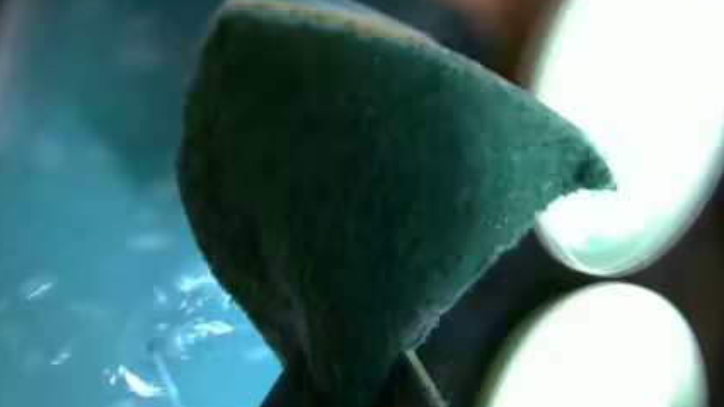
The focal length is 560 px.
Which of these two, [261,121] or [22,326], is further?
[22,326]

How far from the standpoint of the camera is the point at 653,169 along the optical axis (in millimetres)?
360

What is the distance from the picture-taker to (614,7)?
1.067ft

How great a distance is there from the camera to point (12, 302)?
0.185 meters

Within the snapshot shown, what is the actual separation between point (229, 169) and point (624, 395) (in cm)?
37.0

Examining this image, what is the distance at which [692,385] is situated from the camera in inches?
15.83

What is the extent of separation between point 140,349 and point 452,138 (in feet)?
0.568

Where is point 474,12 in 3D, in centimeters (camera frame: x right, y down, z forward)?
(6.0, -10.3, 29.5)

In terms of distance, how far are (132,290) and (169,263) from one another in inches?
0.66

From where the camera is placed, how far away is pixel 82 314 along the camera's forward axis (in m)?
0.197

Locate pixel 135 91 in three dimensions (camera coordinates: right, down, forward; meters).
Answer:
(-0.084, -0.042, 0.201)

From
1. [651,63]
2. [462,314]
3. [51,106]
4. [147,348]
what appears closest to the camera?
[51,106]

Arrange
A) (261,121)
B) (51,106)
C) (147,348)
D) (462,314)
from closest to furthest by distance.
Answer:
1. (261,121)
2. (51,106)
3. (147,348)
4. (462,314)

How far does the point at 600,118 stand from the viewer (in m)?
0.330

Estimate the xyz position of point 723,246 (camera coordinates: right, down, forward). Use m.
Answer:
(0.281, 0.033, 0.436)

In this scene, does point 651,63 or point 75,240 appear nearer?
point 75,240

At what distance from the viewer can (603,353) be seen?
0.358 meters

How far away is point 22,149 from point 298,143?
0.147 meters

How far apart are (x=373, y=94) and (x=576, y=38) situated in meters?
0.270

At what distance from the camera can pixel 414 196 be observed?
80 mm

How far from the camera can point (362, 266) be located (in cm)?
8.0

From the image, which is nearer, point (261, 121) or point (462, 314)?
point (261, 121)

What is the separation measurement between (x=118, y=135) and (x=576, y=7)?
0.248 meters
